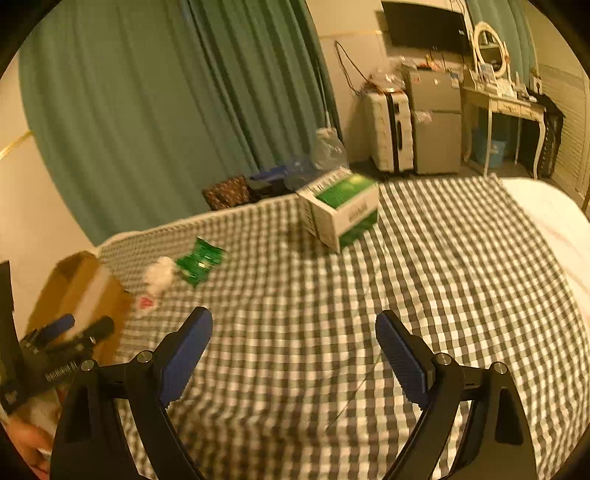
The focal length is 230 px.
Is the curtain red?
No, it's green.
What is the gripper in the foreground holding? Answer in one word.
Nothing
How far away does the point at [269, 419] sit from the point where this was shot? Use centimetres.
18.2 centimetres
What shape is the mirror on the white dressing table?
The mirror is oval.
